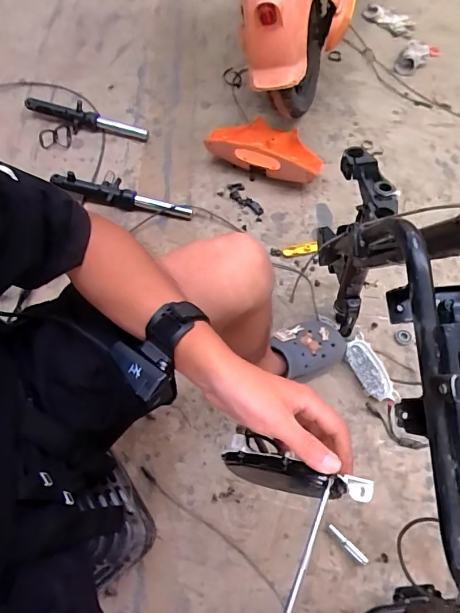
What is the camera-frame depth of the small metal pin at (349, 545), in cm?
73.6
